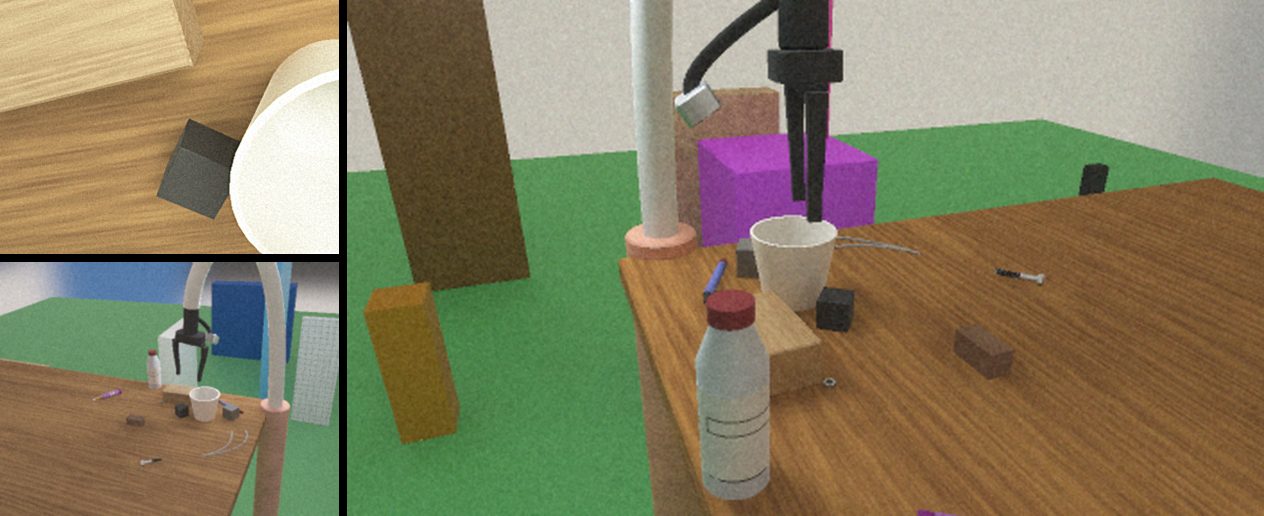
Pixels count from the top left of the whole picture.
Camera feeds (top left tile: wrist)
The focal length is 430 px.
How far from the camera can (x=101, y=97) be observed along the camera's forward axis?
9.24 inches

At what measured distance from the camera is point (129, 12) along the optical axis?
0.554ft

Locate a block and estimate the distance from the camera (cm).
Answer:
(51, 13), 17.5 cm

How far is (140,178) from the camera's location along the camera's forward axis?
0.253m

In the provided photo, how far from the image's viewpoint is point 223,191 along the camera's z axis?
0.209m

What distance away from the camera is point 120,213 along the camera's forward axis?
26.8 cm

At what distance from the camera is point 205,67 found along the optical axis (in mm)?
217

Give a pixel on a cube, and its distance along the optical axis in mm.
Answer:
[199,170], 206 mm

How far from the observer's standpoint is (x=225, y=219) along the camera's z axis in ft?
0.841

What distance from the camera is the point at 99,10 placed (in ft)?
0.560
